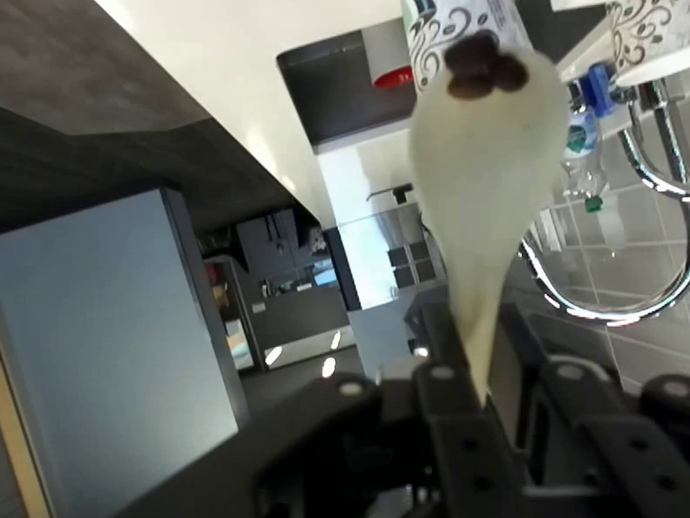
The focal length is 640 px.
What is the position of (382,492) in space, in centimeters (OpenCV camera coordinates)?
(0.7, 4.5, 12.2)

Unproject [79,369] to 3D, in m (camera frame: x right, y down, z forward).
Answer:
(-2.135, 0.890, 5.152)

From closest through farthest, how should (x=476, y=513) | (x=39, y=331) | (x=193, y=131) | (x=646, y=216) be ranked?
(x=476, y=513) → (x=646, y=216) → (x=193, y=131) → (x=39, y=331)

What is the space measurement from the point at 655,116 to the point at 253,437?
0.86 metres

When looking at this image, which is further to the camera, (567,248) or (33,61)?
(33,61)

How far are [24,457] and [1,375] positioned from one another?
66.8 cm

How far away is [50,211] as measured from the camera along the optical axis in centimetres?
528.9

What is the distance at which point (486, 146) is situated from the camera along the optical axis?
0.15 metres

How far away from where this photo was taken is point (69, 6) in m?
2.16

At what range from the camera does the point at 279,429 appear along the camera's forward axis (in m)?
0.10

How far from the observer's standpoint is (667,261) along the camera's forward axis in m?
1.18

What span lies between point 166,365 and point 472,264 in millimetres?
5355

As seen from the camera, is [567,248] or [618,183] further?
[567,248]

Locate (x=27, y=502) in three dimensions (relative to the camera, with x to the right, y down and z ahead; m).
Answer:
(-2.483, 1.909, 4.986)

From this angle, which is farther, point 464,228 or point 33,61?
point 33,61

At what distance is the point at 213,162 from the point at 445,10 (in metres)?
4.97

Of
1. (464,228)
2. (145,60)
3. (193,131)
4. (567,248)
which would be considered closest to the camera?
(464,228)

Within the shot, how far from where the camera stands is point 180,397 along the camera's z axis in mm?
5238

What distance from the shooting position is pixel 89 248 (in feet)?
17.19

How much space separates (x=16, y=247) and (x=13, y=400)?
1.22 m

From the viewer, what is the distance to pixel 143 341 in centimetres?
522.0

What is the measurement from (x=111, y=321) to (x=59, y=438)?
100.4 centimetres

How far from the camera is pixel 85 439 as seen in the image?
5.12 metres
